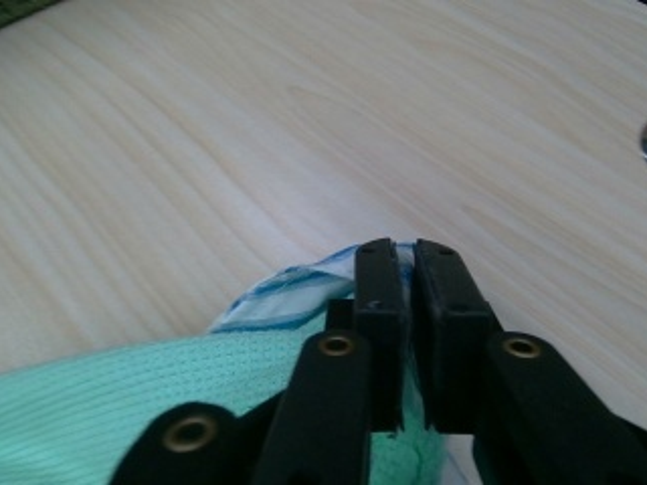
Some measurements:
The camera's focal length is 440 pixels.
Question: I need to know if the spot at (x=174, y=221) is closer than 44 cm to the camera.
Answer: yes

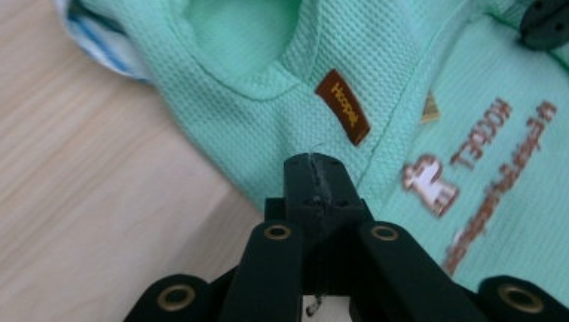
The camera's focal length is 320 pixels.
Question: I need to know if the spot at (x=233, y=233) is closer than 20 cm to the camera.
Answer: yes

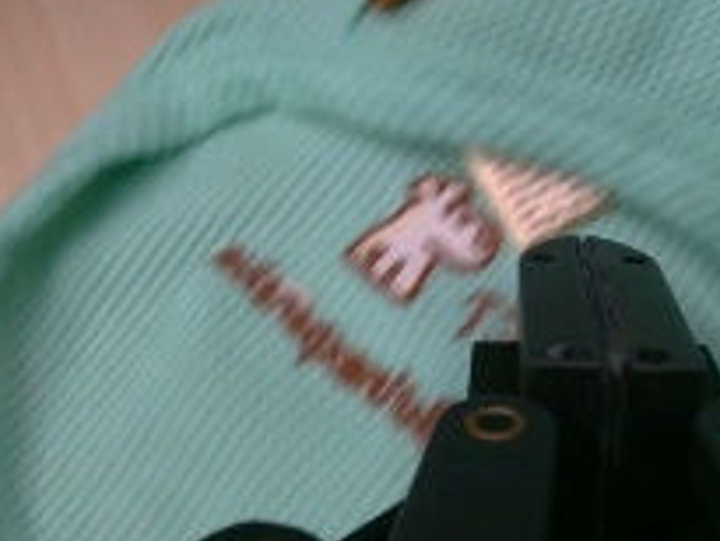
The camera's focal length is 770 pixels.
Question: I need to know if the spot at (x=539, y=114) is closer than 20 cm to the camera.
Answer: yes

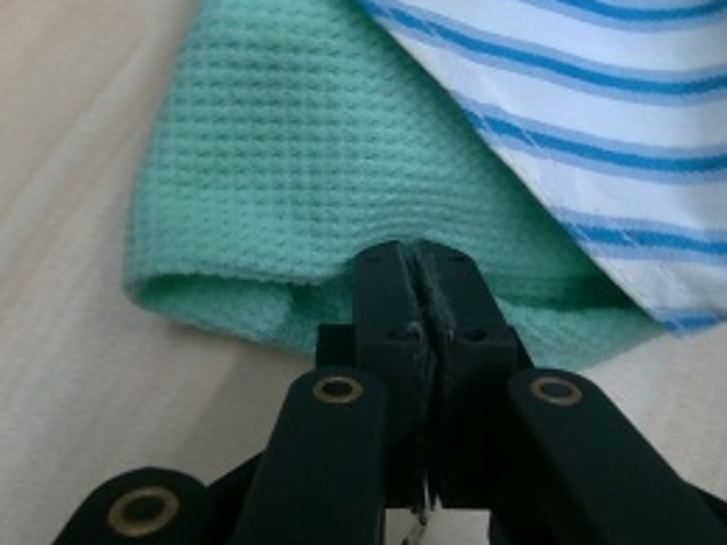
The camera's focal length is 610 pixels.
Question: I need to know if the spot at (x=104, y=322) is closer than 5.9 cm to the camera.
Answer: no

